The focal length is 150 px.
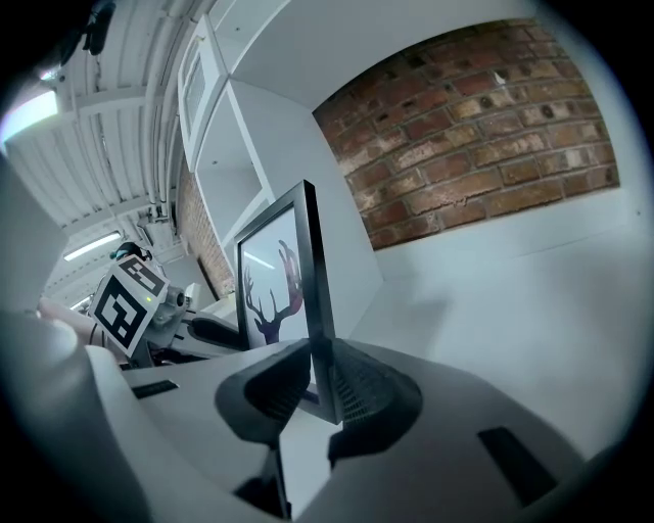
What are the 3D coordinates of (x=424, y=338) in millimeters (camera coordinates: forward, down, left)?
(162, 92, -125)

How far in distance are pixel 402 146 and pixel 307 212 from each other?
378 mm

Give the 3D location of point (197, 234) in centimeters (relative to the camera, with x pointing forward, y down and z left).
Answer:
(155.5, -37.7, 154.1)

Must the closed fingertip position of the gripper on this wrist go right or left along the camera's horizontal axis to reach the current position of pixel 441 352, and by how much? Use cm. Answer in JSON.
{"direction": "right", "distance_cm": 13.6}

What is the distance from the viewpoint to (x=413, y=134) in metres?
0.28

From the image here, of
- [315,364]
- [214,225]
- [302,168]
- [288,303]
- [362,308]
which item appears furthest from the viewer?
[214,225]

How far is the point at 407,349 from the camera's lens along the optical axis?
161mm

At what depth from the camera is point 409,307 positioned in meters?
0.23

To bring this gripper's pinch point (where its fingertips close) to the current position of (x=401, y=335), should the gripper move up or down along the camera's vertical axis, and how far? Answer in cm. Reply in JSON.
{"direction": "down", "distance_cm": 4.3}

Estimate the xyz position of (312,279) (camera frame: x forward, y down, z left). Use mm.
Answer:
(113, 10, 9)

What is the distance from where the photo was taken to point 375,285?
339 mm

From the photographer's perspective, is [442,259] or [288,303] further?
[442,259]

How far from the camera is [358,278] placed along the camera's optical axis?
0.29 m

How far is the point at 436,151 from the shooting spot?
26.6 centimetres

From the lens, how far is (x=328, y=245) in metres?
0.24

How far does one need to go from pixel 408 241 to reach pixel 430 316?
0.842ft

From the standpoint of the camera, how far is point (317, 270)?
0.371 feet

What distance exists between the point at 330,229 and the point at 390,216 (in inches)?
9.28

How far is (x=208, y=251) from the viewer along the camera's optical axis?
1.49m

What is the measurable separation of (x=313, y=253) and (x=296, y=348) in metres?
0.07

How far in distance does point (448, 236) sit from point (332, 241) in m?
0.24

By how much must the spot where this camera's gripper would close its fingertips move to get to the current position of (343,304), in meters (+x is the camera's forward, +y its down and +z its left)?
(0.134, 0.011, -0.039)

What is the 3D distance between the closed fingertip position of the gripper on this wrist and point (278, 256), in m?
0.07

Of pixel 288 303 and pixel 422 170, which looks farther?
pixel 422 170

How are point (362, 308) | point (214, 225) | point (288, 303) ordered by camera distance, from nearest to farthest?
point (288, 303)
point (362, 308)
point (214, 225)

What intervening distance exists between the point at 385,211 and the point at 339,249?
232 millimetres

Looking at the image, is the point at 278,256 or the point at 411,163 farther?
the point at 411,163
